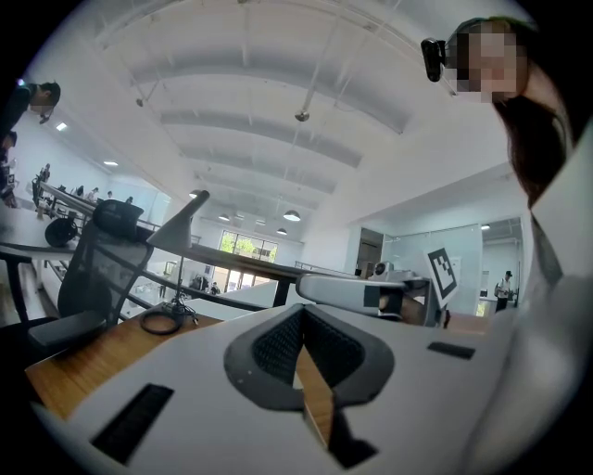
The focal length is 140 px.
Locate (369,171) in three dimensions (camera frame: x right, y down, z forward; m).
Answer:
(1.534, -1.437, 2.668)

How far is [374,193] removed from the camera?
242.9cm

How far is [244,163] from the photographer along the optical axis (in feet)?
12.232

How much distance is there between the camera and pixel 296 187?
4.376 meters

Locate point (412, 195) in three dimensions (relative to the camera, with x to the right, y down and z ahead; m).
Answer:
(1.598, -0.591, 1.588)

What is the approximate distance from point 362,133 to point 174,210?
588.0 centimetres

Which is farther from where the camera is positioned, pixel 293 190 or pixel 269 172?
pixel 293 190

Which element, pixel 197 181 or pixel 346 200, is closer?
pixel 346 200

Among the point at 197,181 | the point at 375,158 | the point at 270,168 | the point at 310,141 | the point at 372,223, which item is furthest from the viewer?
the point at 197,181

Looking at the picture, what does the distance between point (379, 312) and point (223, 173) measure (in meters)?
5.238

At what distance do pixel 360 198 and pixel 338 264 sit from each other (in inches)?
69.29

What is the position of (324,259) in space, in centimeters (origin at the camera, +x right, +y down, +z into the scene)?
(83.0, 67.9, 428.6)

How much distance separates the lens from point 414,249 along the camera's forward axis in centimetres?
304.1

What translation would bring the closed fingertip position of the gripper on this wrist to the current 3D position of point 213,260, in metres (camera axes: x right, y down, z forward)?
(-0.391, 0.049, 0.463)

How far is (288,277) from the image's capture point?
0.647 m

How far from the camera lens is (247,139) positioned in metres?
2.883

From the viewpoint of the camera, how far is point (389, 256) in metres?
3.680

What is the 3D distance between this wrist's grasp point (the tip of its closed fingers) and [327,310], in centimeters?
2.0

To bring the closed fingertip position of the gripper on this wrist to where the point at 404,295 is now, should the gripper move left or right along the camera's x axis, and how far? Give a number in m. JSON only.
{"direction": "right", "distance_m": 0.100}

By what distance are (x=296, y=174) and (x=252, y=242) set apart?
10.177ft

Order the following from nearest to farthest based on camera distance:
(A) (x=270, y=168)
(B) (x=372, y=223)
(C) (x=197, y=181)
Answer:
(B) (x=372, y=223) < (A) (x=270, y=168) < (C) (x=197, y=181)

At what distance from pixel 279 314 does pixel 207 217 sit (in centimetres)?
659.1

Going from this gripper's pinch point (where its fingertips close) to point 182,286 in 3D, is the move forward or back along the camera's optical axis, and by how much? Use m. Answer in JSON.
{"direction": "forward", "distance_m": 0.432}

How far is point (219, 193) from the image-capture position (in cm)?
501.8

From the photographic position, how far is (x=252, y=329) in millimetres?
68

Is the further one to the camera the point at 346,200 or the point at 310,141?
the point at 346,200

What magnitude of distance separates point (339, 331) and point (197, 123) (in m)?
4.251
